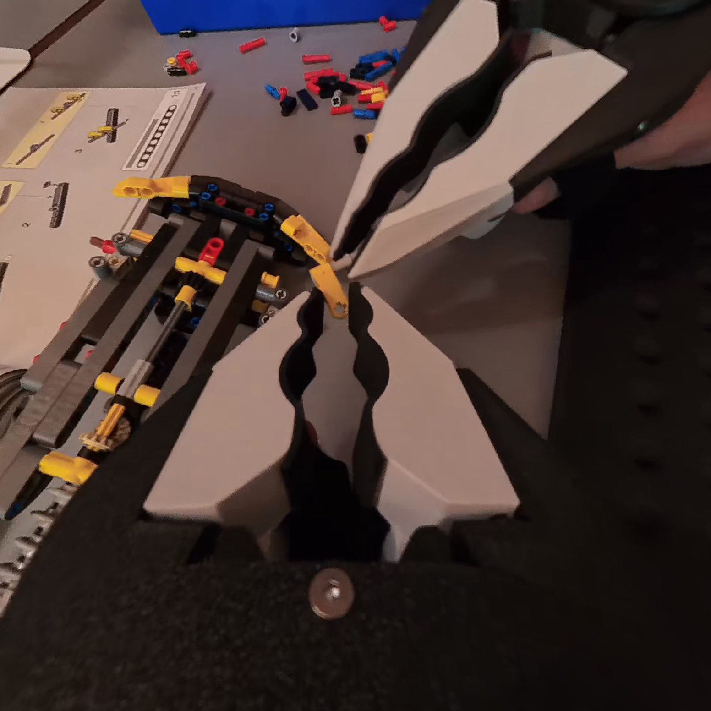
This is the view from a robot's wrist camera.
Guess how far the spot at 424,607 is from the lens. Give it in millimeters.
Approx. 51 millimeters.

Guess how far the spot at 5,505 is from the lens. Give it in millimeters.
Approx. 115 millimeters.

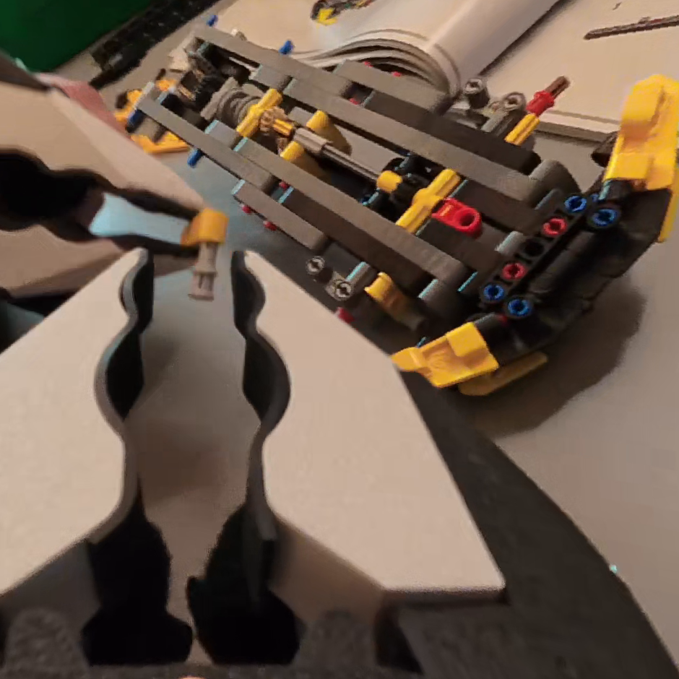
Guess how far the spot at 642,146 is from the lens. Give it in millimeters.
Approx. 184 millimeters.

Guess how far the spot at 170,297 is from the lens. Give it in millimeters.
Approx. 259 millimeters.

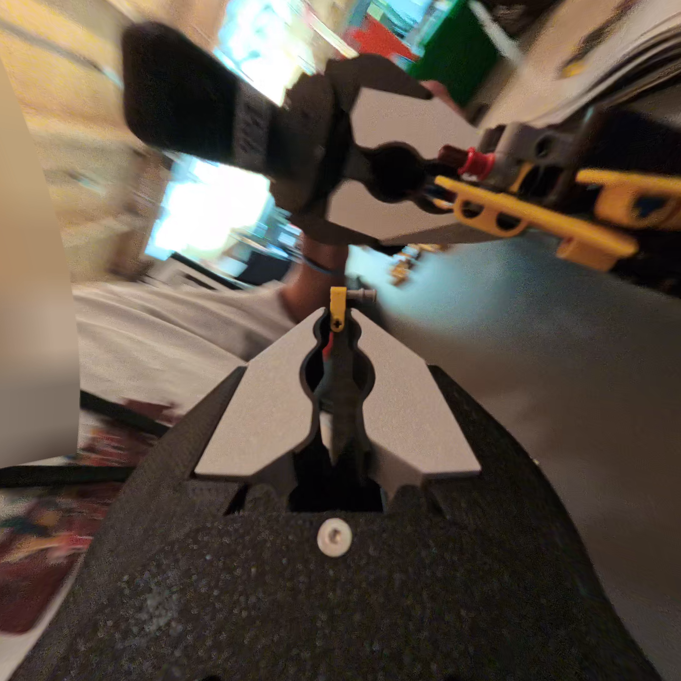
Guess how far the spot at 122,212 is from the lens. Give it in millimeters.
Approx. 4219 millimeters.

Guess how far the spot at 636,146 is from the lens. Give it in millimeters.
Approx. 48 millimeters.

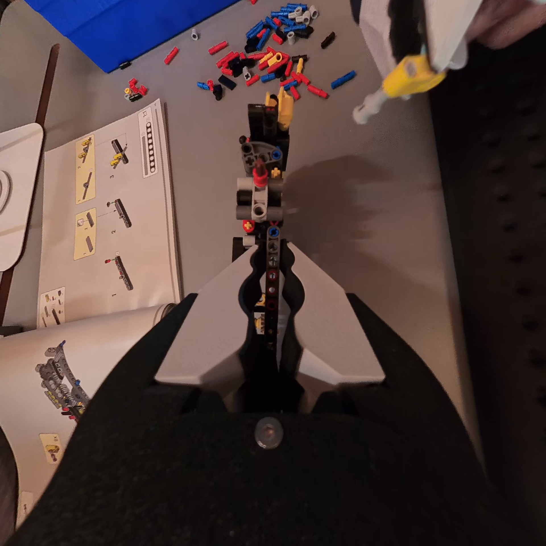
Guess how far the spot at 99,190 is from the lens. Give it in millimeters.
Approx. 285 millimeters.

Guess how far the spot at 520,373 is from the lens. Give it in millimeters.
Approx. 141 millimeters.

